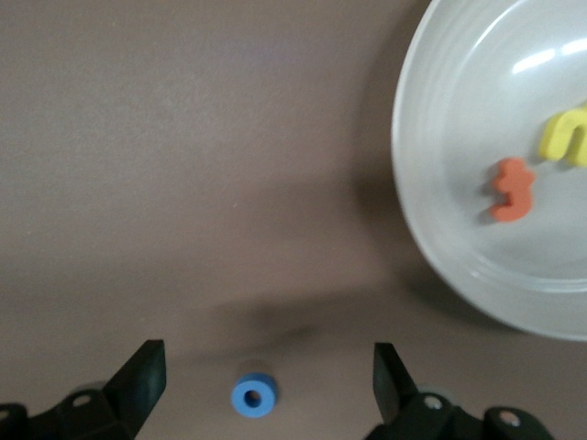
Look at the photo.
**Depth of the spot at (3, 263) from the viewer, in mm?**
203 millimeters.

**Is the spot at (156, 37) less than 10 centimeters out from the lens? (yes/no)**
No.

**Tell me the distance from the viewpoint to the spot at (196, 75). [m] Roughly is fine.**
0.18 meters.

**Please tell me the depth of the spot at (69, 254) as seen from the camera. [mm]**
200 millimeters.

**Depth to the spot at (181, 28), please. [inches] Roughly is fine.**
7 inches.

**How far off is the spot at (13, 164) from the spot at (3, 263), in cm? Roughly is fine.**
6 centimeters.

